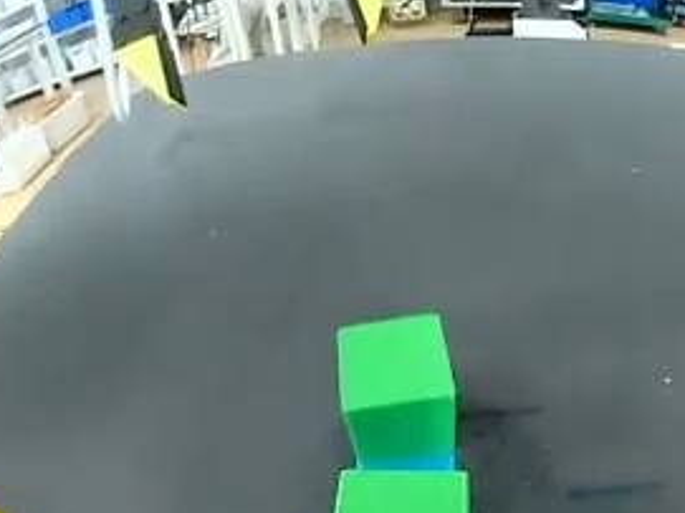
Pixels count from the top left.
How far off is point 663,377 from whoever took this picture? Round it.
0.18 m.

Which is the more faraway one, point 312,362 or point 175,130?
Point 175,130.

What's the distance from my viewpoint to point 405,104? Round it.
0.43 m.

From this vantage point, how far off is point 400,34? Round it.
3.24 m.

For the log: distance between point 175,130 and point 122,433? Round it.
0.33 m.

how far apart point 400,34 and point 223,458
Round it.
3.43 m.

